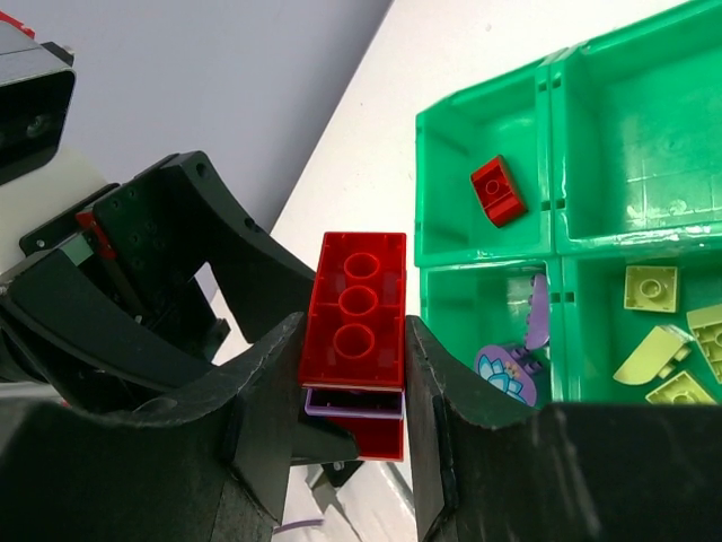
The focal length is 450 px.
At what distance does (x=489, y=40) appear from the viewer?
0.445 m

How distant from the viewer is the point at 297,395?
12.8cm

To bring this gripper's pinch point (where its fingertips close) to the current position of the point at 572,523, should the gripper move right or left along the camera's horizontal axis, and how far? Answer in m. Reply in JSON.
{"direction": "right", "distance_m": 0.020}

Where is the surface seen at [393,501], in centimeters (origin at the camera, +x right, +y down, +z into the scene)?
(2.5, 25.3, 47.8)

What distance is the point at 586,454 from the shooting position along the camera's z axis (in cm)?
3.2

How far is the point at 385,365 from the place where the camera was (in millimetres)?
135

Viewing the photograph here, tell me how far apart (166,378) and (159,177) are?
0.092 metres

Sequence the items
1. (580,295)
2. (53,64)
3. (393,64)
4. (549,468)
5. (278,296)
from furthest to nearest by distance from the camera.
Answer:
(393,64)
(580,295)
(278,296)
(53,64)
(549,468)

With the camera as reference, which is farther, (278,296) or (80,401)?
(278,296)

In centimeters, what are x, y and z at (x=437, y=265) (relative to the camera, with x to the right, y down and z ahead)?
(5.6, -0.2, 36.7)

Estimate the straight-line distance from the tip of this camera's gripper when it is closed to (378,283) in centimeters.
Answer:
1.6

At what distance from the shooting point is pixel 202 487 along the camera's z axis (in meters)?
0.061

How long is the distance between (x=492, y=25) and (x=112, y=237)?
1.402 feet

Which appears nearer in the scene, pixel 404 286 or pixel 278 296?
pixel 404 286

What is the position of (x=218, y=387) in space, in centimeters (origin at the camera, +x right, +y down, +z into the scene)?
(-2.9, 2.3, 8.5)

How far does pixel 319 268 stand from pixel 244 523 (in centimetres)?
9.0

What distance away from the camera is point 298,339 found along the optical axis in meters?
0.130

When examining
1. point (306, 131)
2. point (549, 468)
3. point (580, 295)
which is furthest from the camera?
point (306, 131)

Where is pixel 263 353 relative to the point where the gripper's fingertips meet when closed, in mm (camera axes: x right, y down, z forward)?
(-20, 2, -44)

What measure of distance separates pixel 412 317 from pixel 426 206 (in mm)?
257

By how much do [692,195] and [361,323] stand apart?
11.75 inches

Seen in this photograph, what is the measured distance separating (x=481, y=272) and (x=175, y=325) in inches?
9.94

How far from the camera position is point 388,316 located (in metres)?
0.144

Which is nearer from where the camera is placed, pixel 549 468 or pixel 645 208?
pixel 549 468

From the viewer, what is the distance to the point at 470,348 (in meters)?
0.411

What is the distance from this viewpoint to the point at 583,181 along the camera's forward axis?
32.0cm

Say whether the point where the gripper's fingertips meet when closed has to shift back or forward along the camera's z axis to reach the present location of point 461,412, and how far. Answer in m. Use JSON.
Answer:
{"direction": "back", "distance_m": 0.080}
